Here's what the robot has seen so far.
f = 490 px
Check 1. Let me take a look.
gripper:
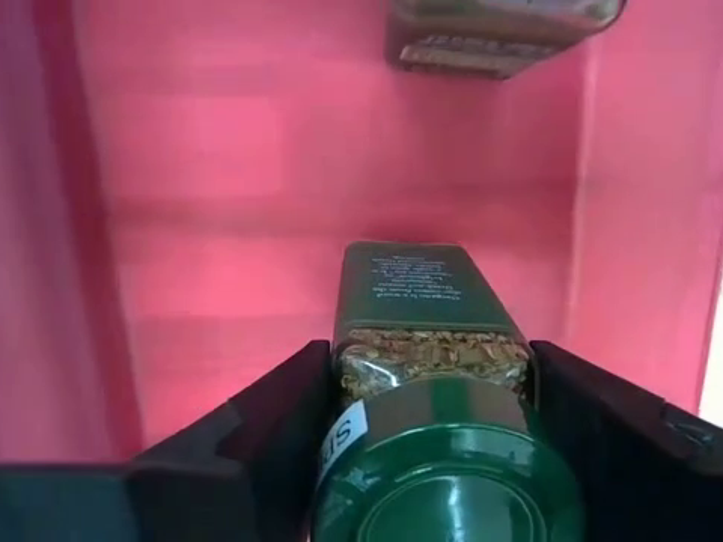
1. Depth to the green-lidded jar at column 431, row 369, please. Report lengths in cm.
8.6 centimeters
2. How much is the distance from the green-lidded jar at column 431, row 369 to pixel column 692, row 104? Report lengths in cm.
15.1 centimeters
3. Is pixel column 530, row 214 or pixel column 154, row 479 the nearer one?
Pixel column 154, row 479
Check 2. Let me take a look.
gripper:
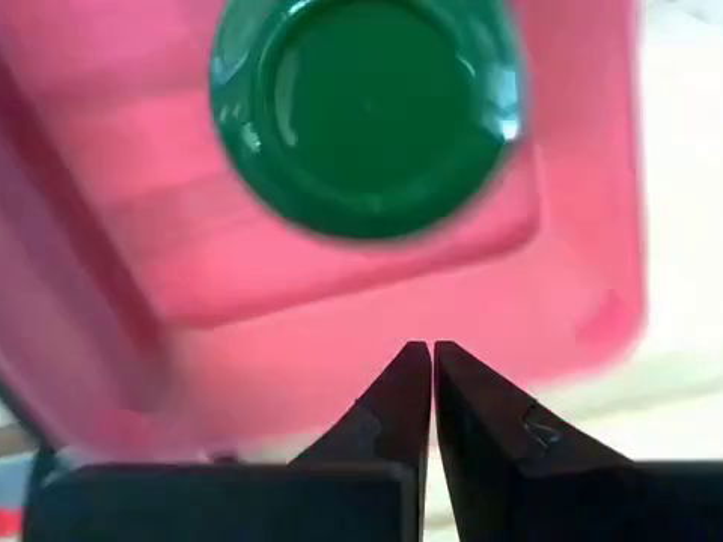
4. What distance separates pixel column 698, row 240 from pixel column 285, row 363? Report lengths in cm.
18.6 centimeters
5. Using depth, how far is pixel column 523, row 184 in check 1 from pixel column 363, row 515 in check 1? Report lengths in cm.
13.5 centimeters
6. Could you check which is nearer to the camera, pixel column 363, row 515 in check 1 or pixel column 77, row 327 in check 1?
Pixel column 363, row 515 in check 1
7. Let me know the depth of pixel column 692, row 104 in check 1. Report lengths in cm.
16.5 centimeters
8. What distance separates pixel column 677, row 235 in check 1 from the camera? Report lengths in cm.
17.7 centimeters
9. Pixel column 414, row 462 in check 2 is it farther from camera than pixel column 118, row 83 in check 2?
No
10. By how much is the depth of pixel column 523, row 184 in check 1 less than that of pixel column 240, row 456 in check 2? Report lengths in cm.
8.2 centimeters
